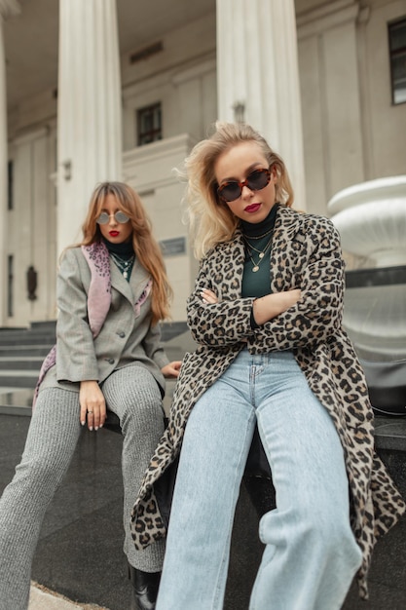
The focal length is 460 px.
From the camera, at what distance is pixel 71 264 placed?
81.4 inches

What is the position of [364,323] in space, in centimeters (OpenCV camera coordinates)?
(146, 16, 416)

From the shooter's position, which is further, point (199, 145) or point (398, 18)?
point (398, 18)

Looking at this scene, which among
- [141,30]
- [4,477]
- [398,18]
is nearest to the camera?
[4,477]

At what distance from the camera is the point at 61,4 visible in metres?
8.91

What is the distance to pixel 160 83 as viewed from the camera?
14320mm

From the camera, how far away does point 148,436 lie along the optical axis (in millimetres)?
1657

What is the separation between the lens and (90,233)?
215 cm

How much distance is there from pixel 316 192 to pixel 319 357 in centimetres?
1088

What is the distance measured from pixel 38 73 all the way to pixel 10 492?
1773cm

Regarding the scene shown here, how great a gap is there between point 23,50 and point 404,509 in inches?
689

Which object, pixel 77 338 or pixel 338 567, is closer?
pixel 338 567

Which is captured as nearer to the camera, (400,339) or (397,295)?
(400,339)

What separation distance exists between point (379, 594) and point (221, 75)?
7357 mm

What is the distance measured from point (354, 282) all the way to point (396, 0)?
8741 mm

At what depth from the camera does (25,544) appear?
155 centimetres

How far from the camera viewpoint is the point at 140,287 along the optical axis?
2.12 meters

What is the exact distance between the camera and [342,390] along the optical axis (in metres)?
1.36

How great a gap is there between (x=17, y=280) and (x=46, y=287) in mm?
1489

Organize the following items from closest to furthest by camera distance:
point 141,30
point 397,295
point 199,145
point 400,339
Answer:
point 199,145 < point 400,339 < point 397,295 < point 141,30

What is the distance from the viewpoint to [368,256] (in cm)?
724

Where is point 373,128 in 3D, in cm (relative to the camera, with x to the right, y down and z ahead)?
(411, -426, 1111)

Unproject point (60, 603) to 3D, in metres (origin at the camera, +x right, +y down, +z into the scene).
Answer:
(-0.60, 1.26, 1.95)
